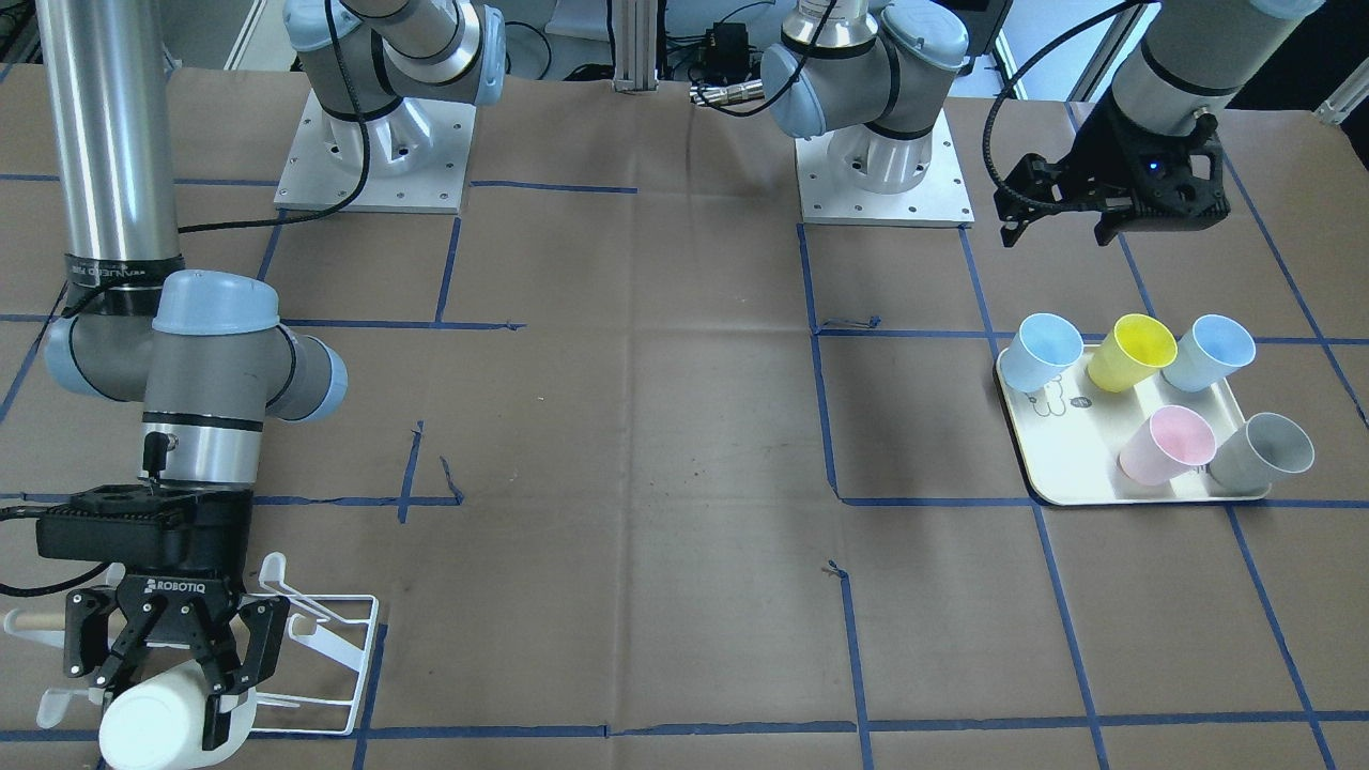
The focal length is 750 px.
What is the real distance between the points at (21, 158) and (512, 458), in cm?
87.2
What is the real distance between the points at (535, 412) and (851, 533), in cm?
40.1
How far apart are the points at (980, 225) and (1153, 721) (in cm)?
66.9
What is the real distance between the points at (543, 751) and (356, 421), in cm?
43.7
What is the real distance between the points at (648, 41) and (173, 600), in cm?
94.4
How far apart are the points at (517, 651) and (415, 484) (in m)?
0.227
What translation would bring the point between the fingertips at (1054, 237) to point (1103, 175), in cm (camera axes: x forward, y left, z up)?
-12.1, 2.1, 2.4
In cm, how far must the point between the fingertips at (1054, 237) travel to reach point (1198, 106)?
20.2
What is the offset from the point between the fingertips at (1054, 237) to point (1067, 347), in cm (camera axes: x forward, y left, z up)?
20.3, -11.7, -9.2
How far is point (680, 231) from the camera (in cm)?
106.2
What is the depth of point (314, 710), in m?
0.729
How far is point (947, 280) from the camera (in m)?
1.037
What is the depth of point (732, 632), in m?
0.787
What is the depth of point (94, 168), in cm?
57.1
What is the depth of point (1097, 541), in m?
0.860
